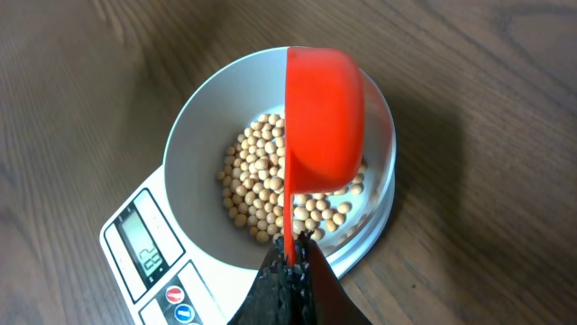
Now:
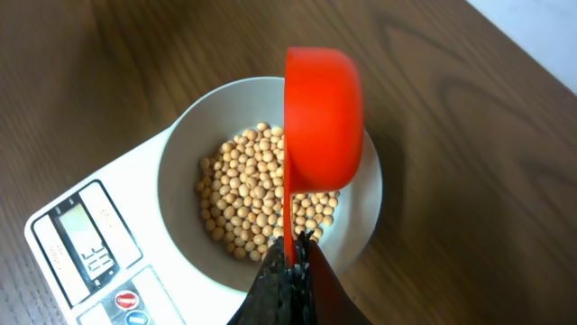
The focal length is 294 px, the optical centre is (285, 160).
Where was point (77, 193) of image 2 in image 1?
[132, 202]
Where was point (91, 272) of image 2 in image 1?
[147, 270]
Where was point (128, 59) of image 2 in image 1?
[169, 82]
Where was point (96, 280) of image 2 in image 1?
[150, 277]
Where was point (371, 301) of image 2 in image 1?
[439, 289]
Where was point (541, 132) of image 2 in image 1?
out of view
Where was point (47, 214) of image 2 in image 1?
[113, 223]
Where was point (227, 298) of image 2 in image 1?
hidden
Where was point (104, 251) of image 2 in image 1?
[154, 251]
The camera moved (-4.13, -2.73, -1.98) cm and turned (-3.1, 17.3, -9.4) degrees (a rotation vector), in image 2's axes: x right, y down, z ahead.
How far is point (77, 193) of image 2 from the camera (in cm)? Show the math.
Same point in image 1: (132, 202)
Lens distortion: small
With the camera's turn undone = (132, 202) rotated by (3.1, -17.3, 9.4) degrees = (-11, 154)
Parallax in x = -11 - 77 = -88 px
Pixels from centre = -11 - 285 = -296 px
Depth = (focal length * move right - pixels from centre * move ahead) / parallax = (294 * (-4.13) - (-296) * (-1.98)) / (-88) = (-1214.22 - 586.08) / (-88) = -1800.3 / (-88) = 20.5 cm
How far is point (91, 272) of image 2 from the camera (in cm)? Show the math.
Same point in image 1: (147, 270)
Lens distortion: small
With the camera's turn undone = (147, 270) rotated by (3.1, -17.3, 9.4) degrees = (0, 238)
Parallax in x = 0 - 91 = -91 px
Pixels from centre = 0 - 285 = -285 px
Depth = (focal length * move right - pixels from centre * move ahead) / parallax = (294 * (-4.13) - (-285) * (-1.98)) / (-91) = (-1214.22 - 564.3) / (-91) = -1778.52 / (-91) = 19.5 cm
